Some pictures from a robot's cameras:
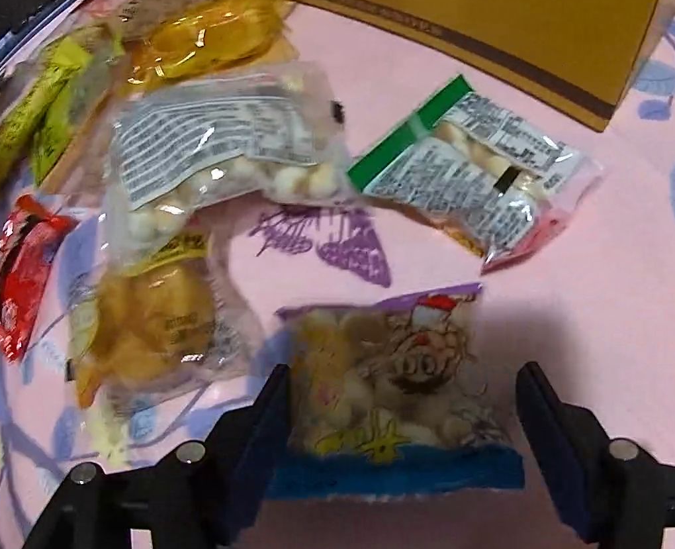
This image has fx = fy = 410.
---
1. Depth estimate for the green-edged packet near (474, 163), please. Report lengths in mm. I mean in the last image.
133
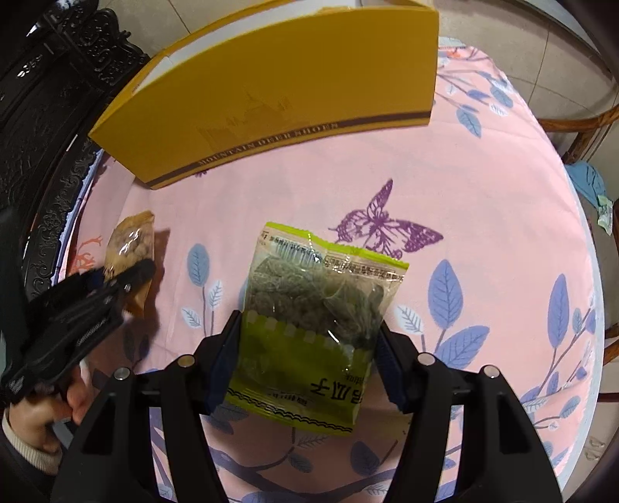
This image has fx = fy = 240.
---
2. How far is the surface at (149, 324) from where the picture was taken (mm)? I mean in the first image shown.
133
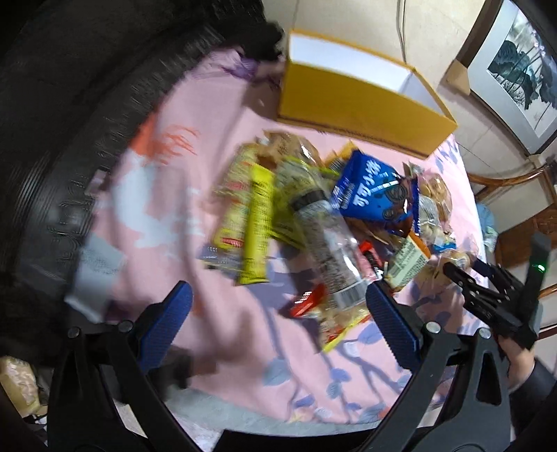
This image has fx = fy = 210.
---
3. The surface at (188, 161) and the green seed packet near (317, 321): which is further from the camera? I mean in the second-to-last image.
surface at (188, 161)
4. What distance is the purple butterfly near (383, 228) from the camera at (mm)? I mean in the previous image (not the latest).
163
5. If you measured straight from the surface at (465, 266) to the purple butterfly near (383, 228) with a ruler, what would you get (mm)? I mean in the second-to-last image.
66
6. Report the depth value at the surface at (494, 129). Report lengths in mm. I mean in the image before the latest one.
164
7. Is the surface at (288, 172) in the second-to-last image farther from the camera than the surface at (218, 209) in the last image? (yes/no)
no
